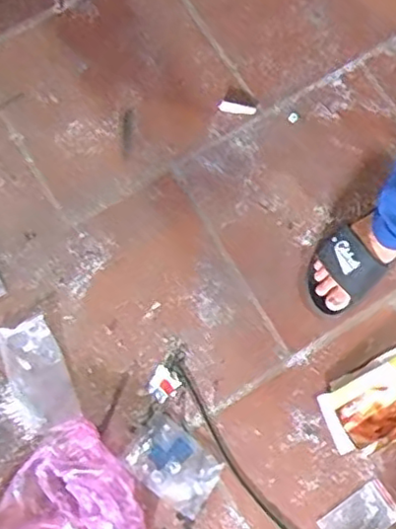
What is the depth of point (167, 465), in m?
1.042
